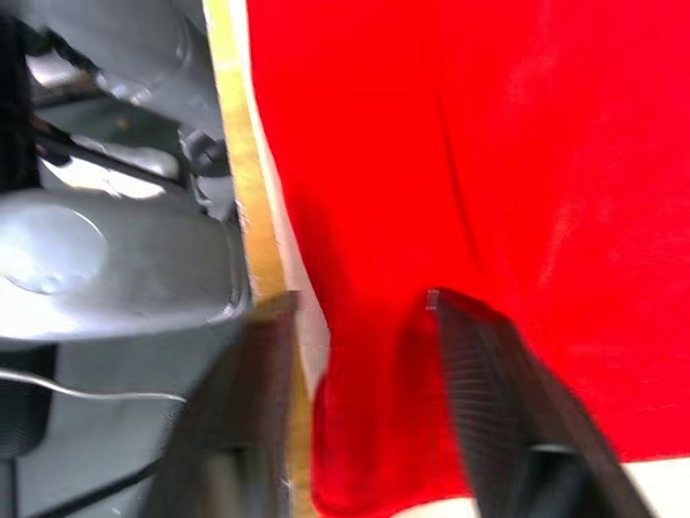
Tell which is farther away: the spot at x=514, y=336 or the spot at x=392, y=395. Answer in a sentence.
The farther one is the spot at x=392, y=395.
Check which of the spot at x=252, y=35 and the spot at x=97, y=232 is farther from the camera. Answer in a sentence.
It's the spot at x=97, y=232.
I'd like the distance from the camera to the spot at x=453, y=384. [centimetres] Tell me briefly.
About 8.2 cm from the camera.
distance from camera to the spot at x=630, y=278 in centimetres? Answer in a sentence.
I'd estimate 10.1 cm.
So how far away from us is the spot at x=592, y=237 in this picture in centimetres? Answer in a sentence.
Its depth is about 10.2 cm.
